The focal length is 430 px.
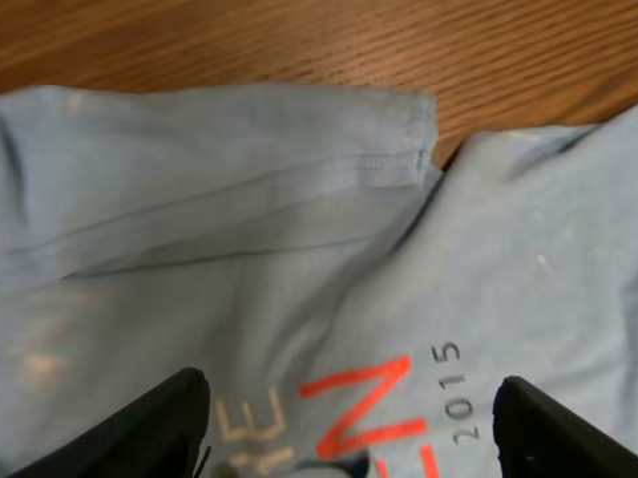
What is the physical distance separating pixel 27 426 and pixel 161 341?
0.238 feet

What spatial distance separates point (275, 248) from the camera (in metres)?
0.198

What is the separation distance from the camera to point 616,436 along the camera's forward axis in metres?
0.224

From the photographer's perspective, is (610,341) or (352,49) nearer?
(352,49)

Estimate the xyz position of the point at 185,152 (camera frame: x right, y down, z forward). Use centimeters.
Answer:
(-5.6, -3.7, 18.9)

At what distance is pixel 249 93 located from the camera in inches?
7.35

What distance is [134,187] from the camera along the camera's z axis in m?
0.191

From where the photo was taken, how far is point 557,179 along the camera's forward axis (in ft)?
0.645

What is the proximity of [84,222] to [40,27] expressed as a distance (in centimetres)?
7.9

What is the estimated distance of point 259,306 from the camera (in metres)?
0.202

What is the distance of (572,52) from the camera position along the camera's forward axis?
0.623 ft

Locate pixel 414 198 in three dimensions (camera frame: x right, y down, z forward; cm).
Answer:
(4.4, -1.9, 19.7)

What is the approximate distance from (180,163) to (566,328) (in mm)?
203

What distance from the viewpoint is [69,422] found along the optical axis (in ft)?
0.680

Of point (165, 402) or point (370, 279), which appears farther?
point (370, 279)

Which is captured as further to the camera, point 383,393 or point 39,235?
point 383,393

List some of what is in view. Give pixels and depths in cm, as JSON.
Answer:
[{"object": "lettering", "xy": [367, 406], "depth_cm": 21.3}]

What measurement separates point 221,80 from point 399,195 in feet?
0.301
